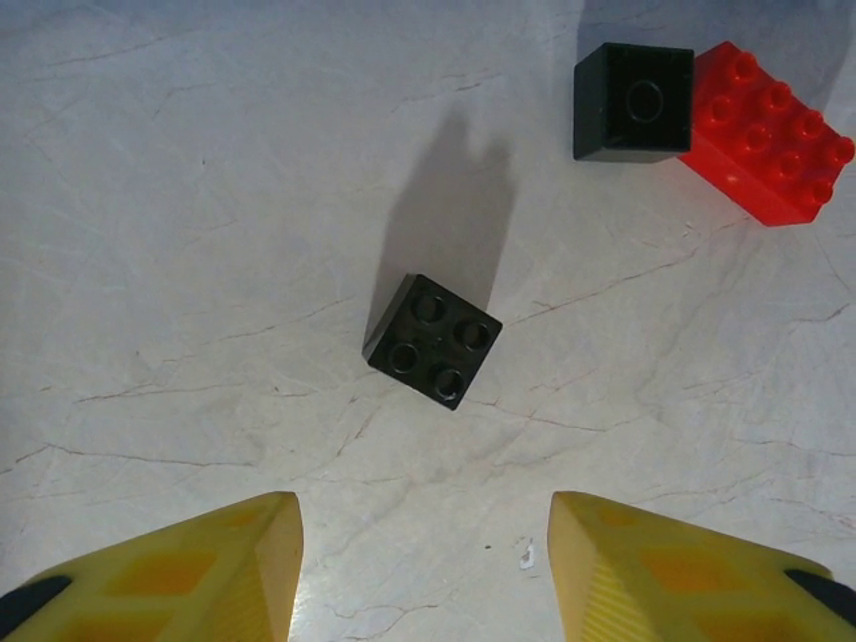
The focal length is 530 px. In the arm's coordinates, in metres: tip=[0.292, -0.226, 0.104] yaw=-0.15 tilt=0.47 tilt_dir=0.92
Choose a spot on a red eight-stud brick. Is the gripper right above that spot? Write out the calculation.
Red eight-stud brick: at (769, 130)
Where the gripper would land: (362, 416)
Offset right in the picture: about 0.133 m
Offset up in the picture: about 0.095 m
Picture right, in the arm's axes = (cos(yaw), sin(yaw)) = (cos(-0.15), sin(-0.15)) = (0.989, -0.149)
Picture up, in the arm's axes = (-sin(yaw), cos(yaw)) = (0.149, 0.989)
Move = offset right * picture right + offset up * picture up = 0.133 * (0.989, -0.149) + 0.095 * (0.149, 0.989) = (0.146, 0.074) m
Goal = tip + move = (0.292, -0.226) + (0.146, 0.074) = (0.438, -0.152) m
Distance to move = sqrt(0.146^2 + 0.074^2) = 0.164 m
Lined up (within 0.02 m)? 0.164 >= 0.02, so no
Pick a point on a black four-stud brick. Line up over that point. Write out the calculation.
Black four-stud brick: at (431, 341)
Where the gripper would land: (362, 416)
Offset right in the picture: about 0.017 m
Offset up in the picture: about 0.027 m
Picture right, in the arm's axes = (cos(yaw), sin(yaw)) = (cos(-0.15), sin(-0.15)) = (0.989, -0.149)
Picture up, in the arm's axes = (-sin(yaw), cos(yaw)) = (0.149, 0.989)
Move = offset right * picture right + offset up * picture up = 0.017 * (0.989, -0.149) + 0.027 * (0.149, 0.989) = (0.021, 0.024) m
Goal = tip + move = (0.292, -0.226) + (0.021, 0.024) = (0.313, -0.202) m
Distance to move = sqrt(0.021^2 + 0.024^2) = 0.032 m
Lined up before the move (within 0.02 m)? 0.032 >= 0.02, so no
